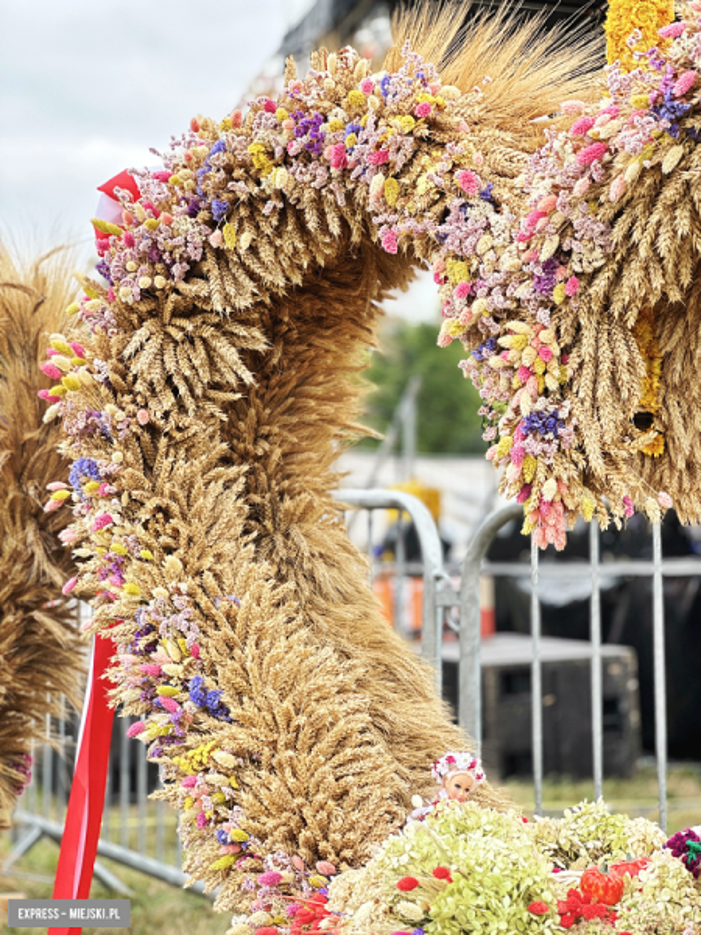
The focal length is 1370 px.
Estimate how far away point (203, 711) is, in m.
2.031
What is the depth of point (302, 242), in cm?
206.3
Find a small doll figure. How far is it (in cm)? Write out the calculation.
Position in the image: (450, 781)
Endpoints: (410, 817), (477, 759)
Size in pixels = √((477 - 410)² + (817 - 759)²) = 89 px
True size ≈ 12.8 cm
Distance = focal length · true size / size in pixels = 1370 · 12.8 / 89 = 197.0 cm
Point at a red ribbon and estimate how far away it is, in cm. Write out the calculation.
Position in the image: (86, 789)
Endpoints: (67, 932), (108, 639)
Size in pixels = √((108 - 67)² + (932 - 639)²) = 296 px
True size ≈ 49.1 cm
Distance = focal length · true size / size in pixels = 1370 · 49.1 / 296 = 227.3 cm
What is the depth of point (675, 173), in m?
1.712
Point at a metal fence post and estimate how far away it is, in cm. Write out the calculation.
Position in the image: (659, 675)
Endpoints: (656, 522), (662, 828)
Size in pixels = √((662 - 656)² + (828 - 522)²) = 306 px
True size ≈ 61.6 cm
Distance = focal length · true size / size in pixels = 1370 · 61.6 / 306 = 275.8 cm
